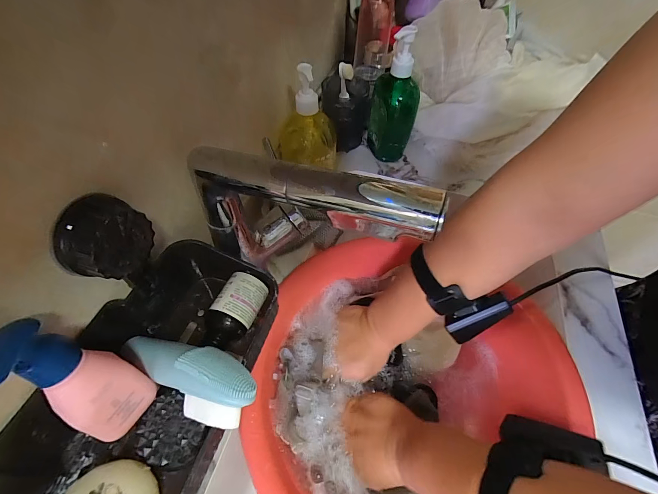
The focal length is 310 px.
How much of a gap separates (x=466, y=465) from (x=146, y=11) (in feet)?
2.95

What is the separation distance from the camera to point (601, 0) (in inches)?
23.47

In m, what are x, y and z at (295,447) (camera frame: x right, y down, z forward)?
(-0.035, 0.208, 0.315)

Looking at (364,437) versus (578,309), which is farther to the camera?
(578,309)

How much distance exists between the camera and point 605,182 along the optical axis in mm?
196

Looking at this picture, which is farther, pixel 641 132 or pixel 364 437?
pixel 364 437

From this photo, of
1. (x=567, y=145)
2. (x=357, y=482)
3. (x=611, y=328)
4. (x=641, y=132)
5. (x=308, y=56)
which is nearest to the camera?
(x=641, y=132)

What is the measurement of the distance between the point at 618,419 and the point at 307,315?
35.6 cm

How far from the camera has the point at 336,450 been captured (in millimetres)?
324

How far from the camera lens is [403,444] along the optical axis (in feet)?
0.95

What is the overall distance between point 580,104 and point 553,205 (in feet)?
0.23

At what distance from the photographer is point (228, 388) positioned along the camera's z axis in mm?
203

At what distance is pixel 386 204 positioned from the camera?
0.638 feet

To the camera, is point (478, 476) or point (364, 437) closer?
point (478, 476)

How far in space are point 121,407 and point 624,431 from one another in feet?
1.52

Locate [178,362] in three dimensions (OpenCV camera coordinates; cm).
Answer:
(-10.7, 8.2, 21.7)

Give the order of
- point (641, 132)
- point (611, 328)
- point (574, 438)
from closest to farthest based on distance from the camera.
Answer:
1. point (641, 132)
2. point (574, 438)
3. point (611, 328)

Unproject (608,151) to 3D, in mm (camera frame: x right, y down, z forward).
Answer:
(175, -60, 190)

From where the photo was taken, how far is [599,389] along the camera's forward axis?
0.34 m

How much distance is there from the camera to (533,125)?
0.49 metres

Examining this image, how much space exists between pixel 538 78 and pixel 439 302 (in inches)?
16.89

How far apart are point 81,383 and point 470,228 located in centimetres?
30.4

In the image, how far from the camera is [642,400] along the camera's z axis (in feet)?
1.08
